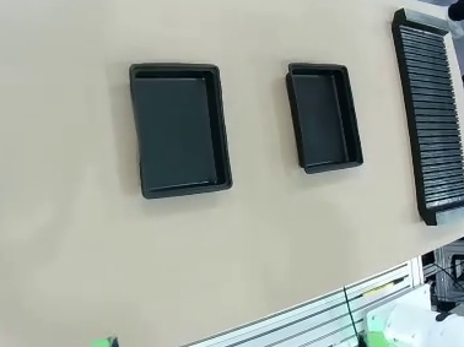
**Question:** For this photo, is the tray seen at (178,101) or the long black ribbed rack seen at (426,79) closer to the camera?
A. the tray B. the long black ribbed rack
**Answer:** A

